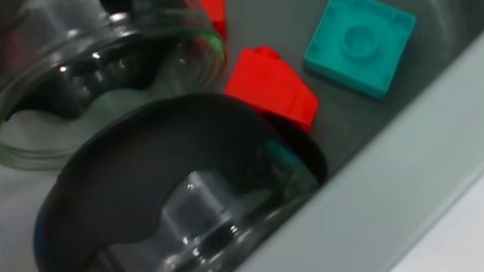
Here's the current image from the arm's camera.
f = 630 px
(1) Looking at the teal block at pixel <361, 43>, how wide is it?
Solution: 3.2 centimeters
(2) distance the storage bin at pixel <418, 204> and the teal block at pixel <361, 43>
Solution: 16.9 centimeters
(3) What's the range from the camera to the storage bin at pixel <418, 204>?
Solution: 6.8 centimeters
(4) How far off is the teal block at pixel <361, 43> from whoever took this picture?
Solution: 23.2 centimeters
